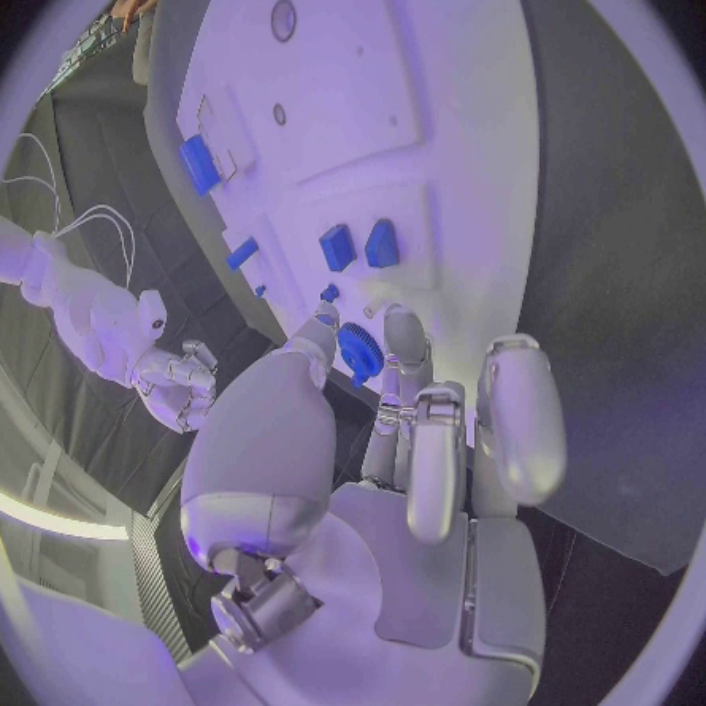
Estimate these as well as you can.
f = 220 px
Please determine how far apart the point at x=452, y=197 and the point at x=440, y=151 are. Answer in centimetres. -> 1.8 centimeters
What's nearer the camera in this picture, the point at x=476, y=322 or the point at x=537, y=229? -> the point at x=537, y=229
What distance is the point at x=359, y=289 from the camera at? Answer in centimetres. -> 18.1 centimeters
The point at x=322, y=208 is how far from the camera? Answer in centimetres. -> 14.1 centimeters
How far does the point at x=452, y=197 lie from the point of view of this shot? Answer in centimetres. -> 8.7 centimeters
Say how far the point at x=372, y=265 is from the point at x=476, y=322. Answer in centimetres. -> 7.0 centimeters
